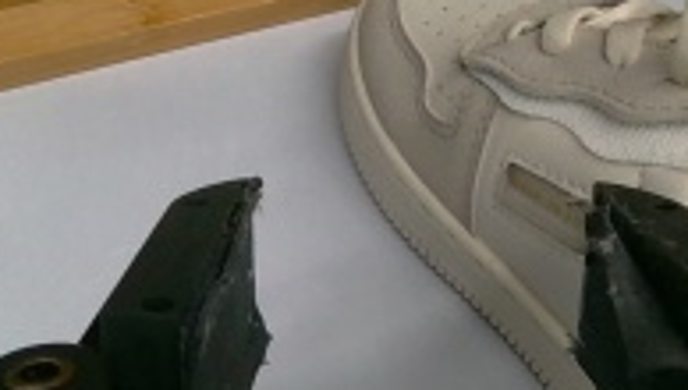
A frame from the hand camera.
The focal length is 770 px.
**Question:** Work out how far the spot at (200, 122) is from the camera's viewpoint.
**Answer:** around 20.2 cm

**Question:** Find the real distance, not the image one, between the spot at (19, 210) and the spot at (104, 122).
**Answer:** around 3.3 cm

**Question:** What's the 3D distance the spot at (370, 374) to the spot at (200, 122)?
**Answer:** around 8.1 cm

